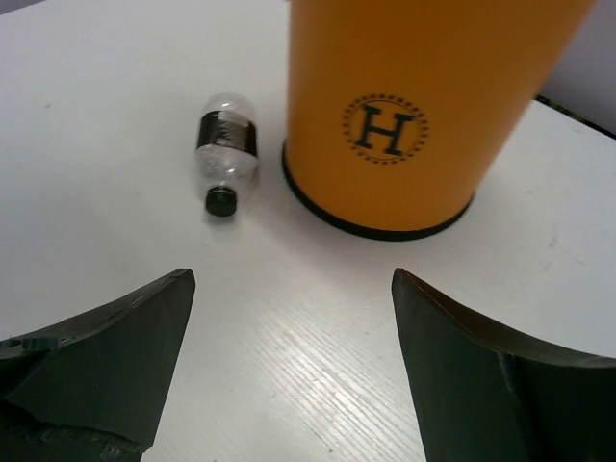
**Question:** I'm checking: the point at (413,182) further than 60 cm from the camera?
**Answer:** No.

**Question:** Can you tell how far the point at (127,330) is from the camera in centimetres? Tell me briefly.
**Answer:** About 9.6 cm from the camera.

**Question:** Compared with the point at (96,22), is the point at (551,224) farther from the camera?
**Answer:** No.

